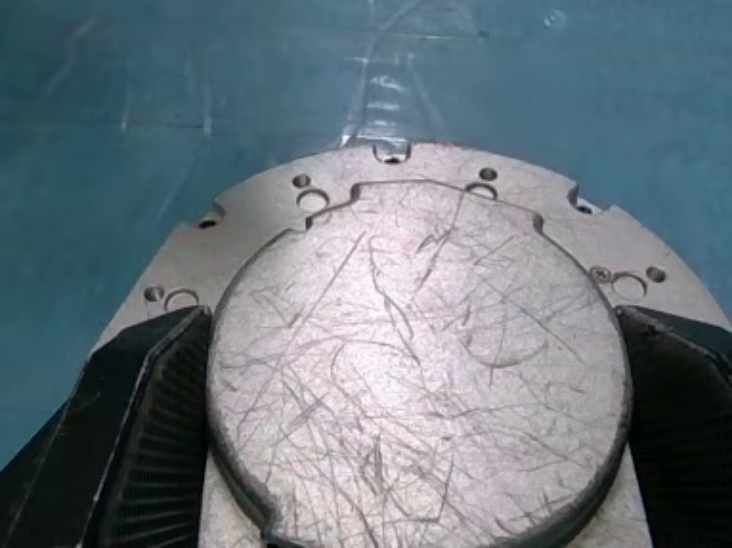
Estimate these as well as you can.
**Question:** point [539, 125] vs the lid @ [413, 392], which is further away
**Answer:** point [539, 125]

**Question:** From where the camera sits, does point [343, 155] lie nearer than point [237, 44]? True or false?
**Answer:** true

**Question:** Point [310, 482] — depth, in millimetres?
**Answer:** about 82 millimetres

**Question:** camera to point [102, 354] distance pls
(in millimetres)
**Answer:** about 82 millimetres

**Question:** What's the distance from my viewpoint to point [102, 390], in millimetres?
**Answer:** about 75 millimetres

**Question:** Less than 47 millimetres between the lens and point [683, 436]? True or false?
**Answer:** false

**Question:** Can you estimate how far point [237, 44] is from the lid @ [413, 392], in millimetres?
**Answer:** about 156 millimetres

